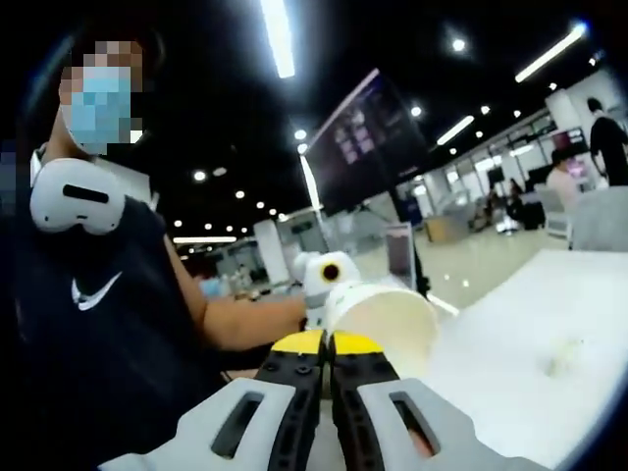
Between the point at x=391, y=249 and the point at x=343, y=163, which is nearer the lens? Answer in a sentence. The point at x=343, y=163 is nearer the lens.
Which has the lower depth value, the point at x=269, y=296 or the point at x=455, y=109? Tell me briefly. Looks like the point at x=269, y=296.
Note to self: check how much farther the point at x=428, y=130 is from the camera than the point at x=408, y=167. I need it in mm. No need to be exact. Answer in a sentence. The point at x=428, y=130 is farther by 3114 mm.
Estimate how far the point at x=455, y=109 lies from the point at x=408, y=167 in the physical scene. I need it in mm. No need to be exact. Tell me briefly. 3977 mm or so.
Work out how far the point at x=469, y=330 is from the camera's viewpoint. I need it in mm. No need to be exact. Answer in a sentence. The depth is 511 mm.
